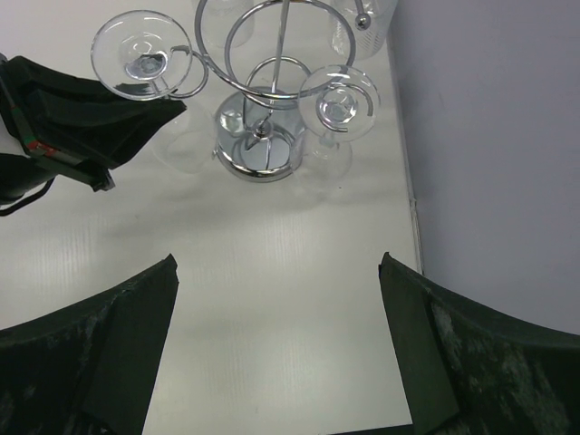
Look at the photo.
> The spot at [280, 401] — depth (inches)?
19.2
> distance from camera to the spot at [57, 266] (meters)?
0.486
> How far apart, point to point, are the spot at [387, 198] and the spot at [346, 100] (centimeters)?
27.2
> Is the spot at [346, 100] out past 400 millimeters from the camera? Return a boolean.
false
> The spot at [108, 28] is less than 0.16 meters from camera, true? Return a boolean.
false
